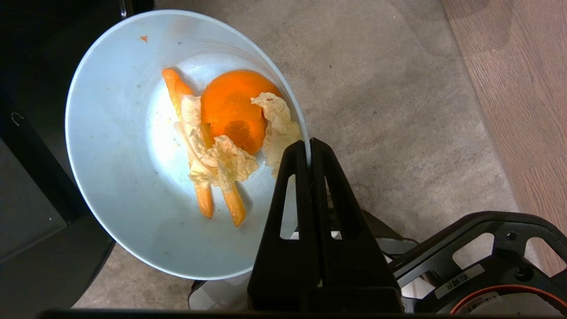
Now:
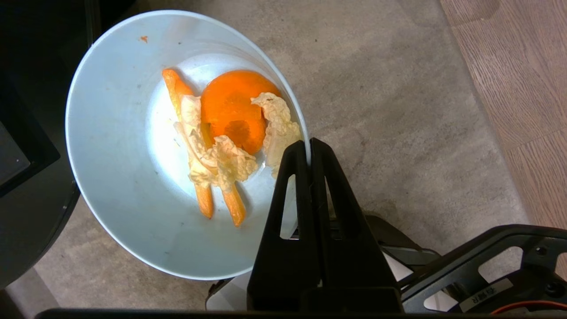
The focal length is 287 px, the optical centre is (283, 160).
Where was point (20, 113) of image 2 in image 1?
[55, 174]
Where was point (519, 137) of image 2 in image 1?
[524, 162]
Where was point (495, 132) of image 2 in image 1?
[501, 158]
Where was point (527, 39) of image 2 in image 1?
[535, 70]
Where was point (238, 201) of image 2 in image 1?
moved
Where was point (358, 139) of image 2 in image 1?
[370, 163]
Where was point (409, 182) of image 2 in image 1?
[419, 205]
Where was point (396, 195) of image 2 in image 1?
[406, 217]
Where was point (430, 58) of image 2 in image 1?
[443, 86]
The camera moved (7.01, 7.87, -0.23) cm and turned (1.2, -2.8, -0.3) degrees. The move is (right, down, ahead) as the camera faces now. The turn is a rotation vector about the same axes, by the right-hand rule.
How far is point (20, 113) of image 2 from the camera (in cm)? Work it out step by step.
In image 1: (55, 174)
Lens distortion: small
With the camera's turn undone = (55, 174) rotated by (-1.2, 2.8, 0.3) degrees = (77, 178)
Disparity in y = 178 − 113 = 65 px
Pixels from centre = 178 − 160 = 18 px
Depth = (focal length × move down − pixels from centre × move ahead) / disparity = (287 × 7.87 − 18 × (-0.23)) / 65 = (2258.69 − (-4.14)) / 65 = 2262.83 / 65 = 34.8 cm
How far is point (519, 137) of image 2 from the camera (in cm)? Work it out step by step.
In image 1: (524, 162)
Lens distortion: small
With the camera's turn undone = (524, 162) rotated by (-1.2, 2.8, 0.3) degrees = (549, 170)
Disparity in y = 170 − 137 = 33 px
Pixels from centre = 170 − 160 = 10 px
Depth = (focal length × move down − pixels from centre × move ahead) / disparity = (287 × 7.87 − 10 × (-0.23)) / 33 = (2258.69 − (-2.3)) / 33 = 2260.99 / 33 = 68.5 cm
